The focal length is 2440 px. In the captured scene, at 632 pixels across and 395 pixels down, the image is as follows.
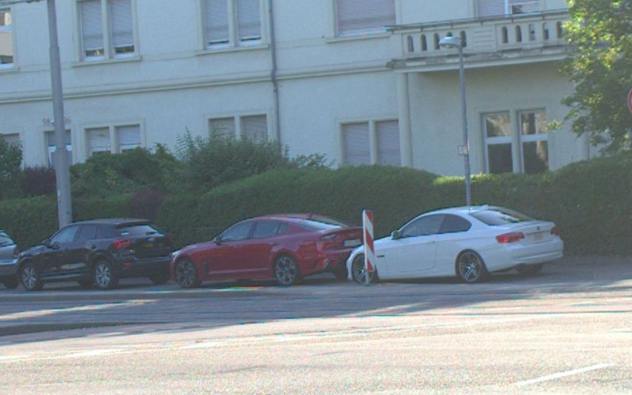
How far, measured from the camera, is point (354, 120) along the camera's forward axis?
71.0 meters

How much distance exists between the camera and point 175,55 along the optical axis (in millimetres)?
73788

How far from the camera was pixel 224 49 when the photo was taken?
72862 millimetres

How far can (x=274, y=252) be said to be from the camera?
49.4 metres

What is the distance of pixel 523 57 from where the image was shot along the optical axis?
219 ft

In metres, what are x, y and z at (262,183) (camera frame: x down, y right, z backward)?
(-0.30, -1.21, -54.39)

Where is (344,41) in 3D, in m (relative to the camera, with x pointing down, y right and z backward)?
(-4.50, 0.84, -71.06)

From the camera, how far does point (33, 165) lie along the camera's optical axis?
63245 mm

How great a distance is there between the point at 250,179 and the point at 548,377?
38.3 metres

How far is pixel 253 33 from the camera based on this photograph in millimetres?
72488

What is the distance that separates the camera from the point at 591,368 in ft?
58.3

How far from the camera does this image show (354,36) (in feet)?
232

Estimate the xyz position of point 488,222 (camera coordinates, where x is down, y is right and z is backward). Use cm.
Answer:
(46, 316, -4484)

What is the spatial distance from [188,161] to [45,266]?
6765 millimetres

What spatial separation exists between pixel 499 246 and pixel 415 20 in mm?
26228
